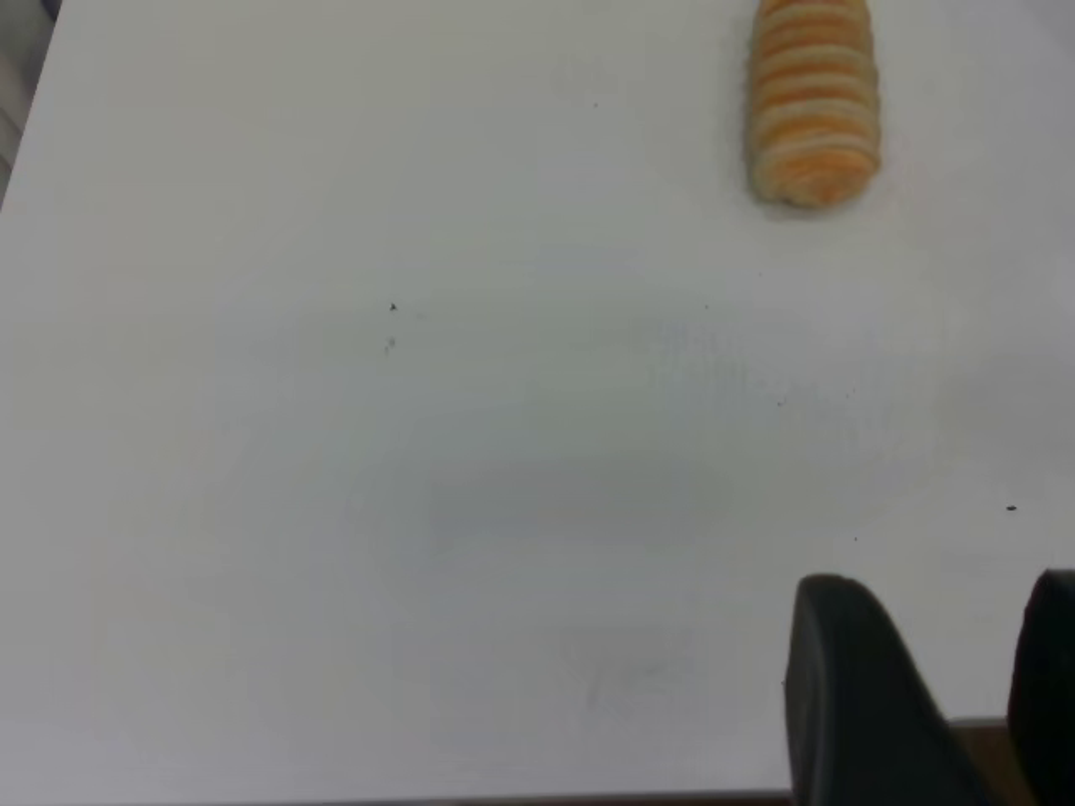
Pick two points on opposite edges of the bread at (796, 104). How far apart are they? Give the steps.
Physical size ≈ 6.5 cm
Opposite edges: (746, 104), (879, 104)
Size in the image = 879 - 746 = 133 px
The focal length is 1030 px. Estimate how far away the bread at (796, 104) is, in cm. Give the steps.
Depth = focal length * physical size / size in the image = 1030 * 6.5 / 133 = 50.3 cm
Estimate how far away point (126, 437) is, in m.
0.49
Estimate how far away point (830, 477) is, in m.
0.46
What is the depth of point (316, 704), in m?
0.43
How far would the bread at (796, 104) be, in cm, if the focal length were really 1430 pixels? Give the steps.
Depth = focal length * physical size / size in the image = 1430 * 6.5 / 133 = 69.9 cm
